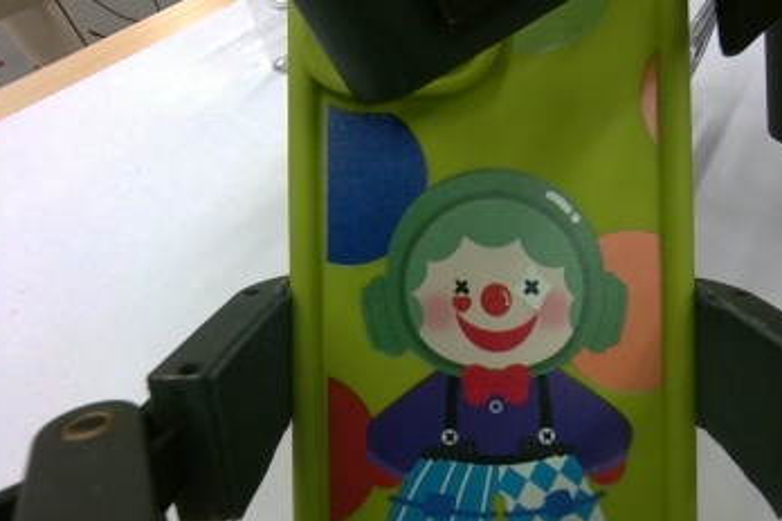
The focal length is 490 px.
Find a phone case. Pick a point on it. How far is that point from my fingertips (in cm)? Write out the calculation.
Where the fingertips would meet: at (491, 297), depth ≈ 11.2 cm
Phone case: at (490, 192), depth ≈ 7.9 cm
Ahead = object depth - fingertip depth = 7.9 - 11.2 = -3.3 cm
Right of the fingertips ≈ -0.3 cm
Down from the fingertips ≈ -1.9 cm
Total distance = √(ahead² + right² + down²) = √((-3.3)² + (-0.3)² + (-1.9)²) = 3.8 cm
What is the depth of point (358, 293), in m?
0.081
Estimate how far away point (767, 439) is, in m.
0.066
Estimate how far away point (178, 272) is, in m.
0.223
